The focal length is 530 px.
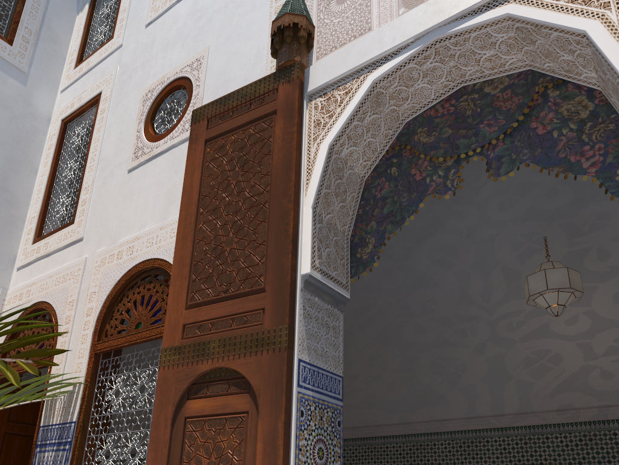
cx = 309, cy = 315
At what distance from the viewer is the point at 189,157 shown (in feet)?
7.55

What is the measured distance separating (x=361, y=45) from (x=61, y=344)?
199 cm

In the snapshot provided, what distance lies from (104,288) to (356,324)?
7.77 feet

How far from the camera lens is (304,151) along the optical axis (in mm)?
2029

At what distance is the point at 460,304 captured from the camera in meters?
3.99

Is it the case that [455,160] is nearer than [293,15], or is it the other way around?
[455,160]

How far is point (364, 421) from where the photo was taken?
4171 millimetres

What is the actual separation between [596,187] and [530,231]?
19.8 inches

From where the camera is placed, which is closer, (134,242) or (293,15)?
(293,15)

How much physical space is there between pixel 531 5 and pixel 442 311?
263 centimetres

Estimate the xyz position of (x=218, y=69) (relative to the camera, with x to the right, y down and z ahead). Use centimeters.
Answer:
(-45, -121, 261)

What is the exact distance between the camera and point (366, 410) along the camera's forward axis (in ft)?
13.7

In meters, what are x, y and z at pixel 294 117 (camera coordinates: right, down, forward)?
(-0.06, -0.76, 2.03)

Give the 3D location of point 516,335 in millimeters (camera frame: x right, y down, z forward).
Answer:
(1434, 130, 3668)

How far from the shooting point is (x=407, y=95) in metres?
2.01

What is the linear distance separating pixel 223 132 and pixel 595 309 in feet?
8.57

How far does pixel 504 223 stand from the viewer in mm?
3979

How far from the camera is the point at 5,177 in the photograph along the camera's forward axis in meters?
3.41

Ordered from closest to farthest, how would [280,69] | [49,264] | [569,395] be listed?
[280,69] → [49,264] → [569,395]

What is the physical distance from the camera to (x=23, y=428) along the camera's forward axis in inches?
120

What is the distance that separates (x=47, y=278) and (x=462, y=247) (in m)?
2.92

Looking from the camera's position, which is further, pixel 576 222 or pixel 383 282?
pixel 383 282

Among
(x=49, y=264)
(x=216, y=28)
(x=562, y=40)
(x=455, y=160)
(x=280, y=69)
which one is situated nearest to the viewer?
(x=562, y=40)
